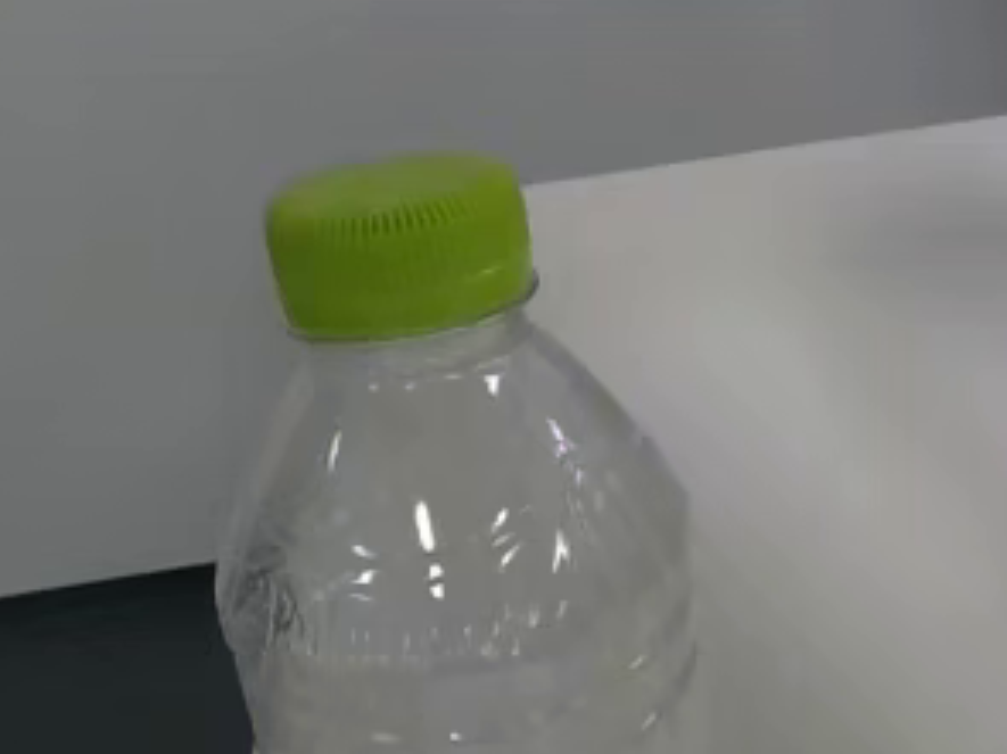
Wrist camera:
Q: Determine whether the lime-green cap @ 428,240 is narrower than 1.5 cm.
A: No
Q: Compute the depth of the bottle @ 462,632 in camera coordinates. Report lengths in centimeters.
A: About 15.7 cm
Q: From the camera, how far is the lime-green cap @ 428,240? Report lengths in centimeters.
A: About 14.9 cm
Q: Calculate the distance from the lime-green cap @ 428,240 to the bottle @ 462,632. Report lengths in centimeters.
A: About 4.5 cm
